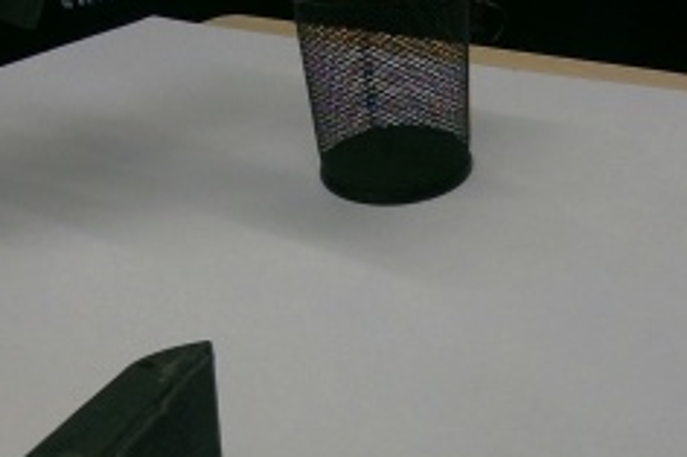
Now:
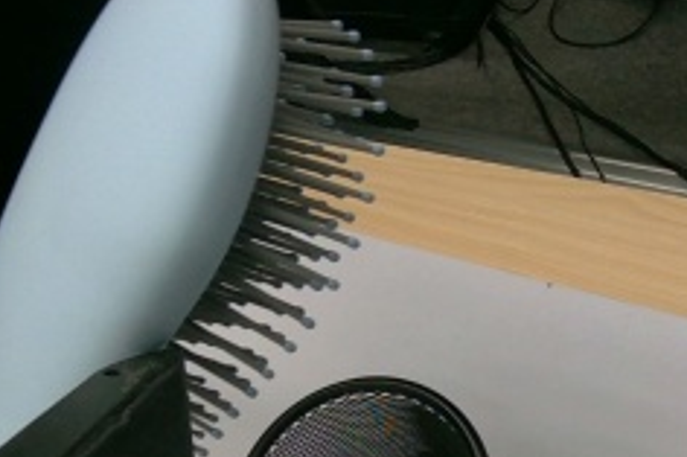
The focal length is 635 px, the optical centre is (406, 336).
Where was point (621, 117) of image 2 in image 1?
hidden
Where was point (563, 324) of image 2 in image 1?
[523, 83]
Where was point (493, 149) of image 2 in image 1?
hidden
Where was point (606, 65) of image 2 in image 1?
hidden
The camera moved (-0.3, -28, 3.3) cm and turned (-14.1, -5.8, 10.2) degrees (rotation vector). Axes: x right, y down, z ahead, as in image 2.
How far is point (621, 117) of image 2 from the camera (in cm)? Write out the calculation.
In image 1: hidden, so can't triangulate
Estimated depth ≈ 131.6 cm
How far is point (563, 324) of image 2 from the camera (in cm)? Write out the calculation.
In image 1: (523, 83)
Lens distortion: small
Corrected for the turn = (523, 83) rotated by (14.1, 5.8, -10.2) degrees = (543, -158)
Parallax in y = -158 - 324 = -482 px
Pixels from centre = -158 - 336 = -494 px
Depth = (focal length × move down - pixels from centre × move ahead) / parallax = (635 × (-28) - (-494) × 3.3) / (-482) = (-17780 - (-1630.2)) / (-482) = -16149.8 / (-482) = 33.5 cm
